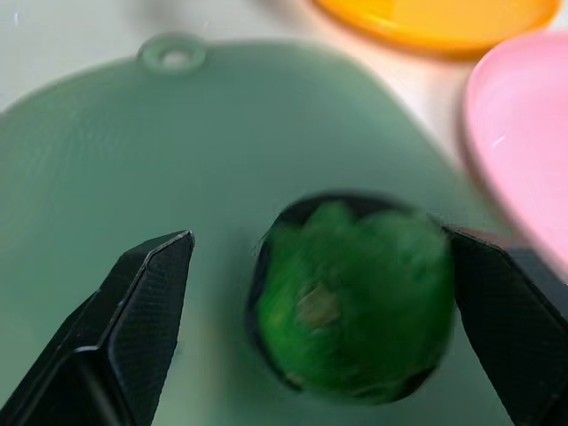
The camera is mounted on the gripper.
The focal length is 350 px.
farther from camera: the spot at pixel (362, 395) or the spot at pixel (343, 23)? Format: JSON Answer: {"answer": "spot at pixel (343, 23)"}
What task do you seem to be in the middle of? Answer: Picking up or placing a round green-and-black object
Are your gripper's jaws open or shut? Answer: Open
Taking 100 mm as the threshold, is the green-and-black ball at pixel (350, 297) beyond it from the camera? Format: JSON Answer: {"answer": false}
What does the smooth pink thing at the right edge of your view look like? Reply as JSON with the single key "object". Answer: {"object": "plate or shallow dish"}
